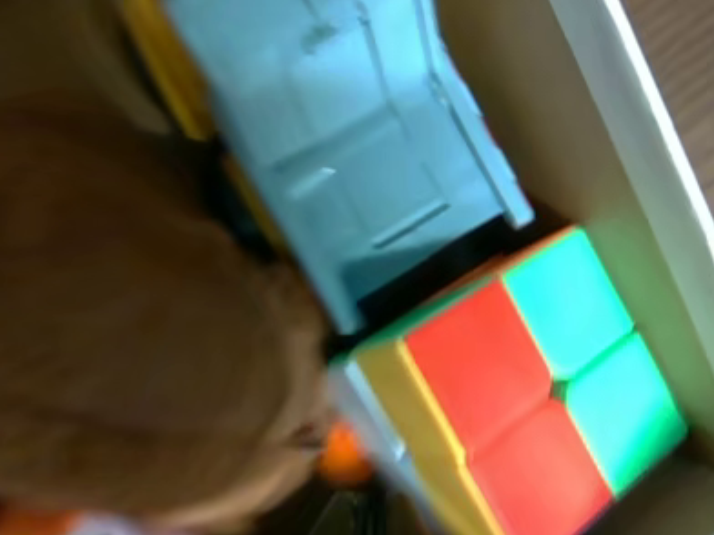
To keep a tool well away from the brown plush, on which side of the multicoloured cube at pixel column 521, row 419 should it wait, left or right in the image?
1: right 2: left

1

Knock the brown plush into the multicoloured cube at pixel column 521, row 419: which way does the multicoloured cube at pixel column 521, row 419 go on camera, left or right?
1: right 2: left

1

